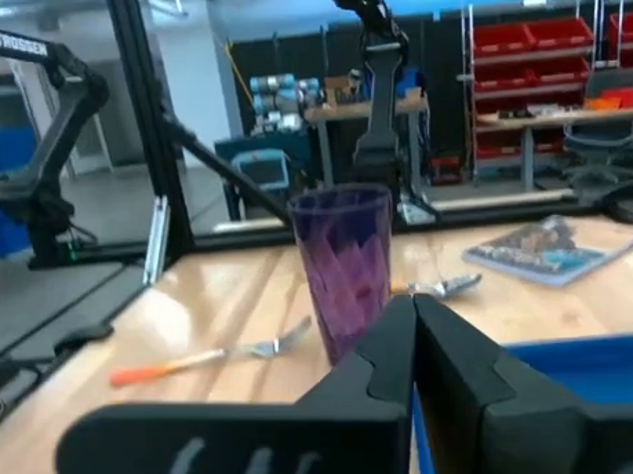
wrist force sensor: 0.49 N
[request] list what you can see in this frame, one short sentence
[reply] A purple cup, utensils, a flat colorful packet, a blue bin, robot arms and red storage bins.
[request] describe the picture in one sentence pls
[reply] A wrist view over a wooden table in a robotics workspace, with a purple translucent cup just past the black gripper and robot arms and shelving behind.
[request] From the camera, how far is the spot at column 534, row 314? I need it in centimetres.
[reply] 44.2 cm.
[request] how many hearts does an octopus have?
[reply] Three hearts
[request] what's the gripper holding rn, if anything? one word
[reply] Nothing
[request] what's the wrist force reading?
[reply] 0.49 N
